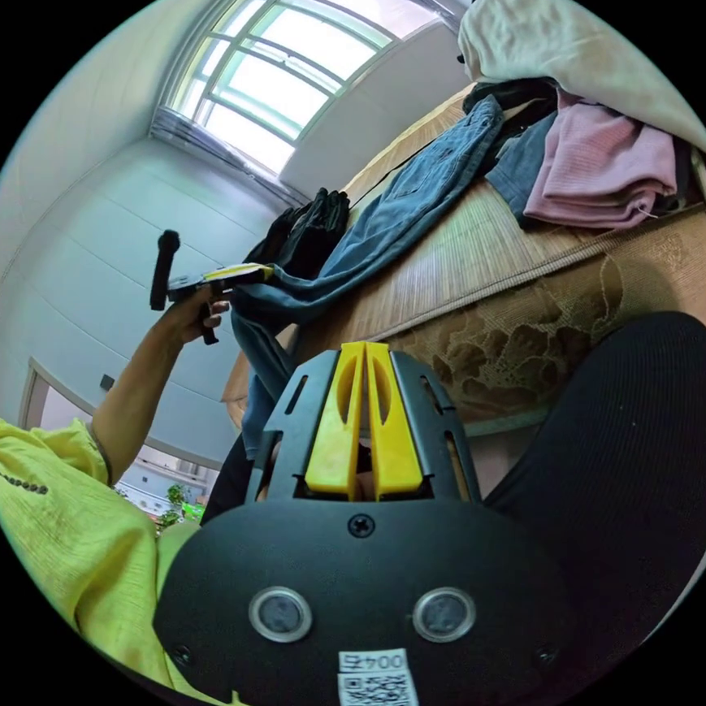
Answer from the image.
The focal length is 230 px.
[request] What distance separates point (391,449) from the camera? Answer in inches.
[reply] 2.7 in
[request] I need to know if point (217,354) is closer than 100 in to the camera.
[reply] Yes
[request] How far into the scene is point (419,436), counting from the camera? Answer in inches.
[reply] 2.8 in
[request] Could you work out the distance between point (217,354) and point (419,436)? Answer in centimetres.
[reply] 224.8 cm
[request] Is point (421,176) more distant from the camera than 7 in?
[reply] Yes
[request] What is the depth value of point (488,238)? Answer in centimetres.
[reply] 22.9 cm
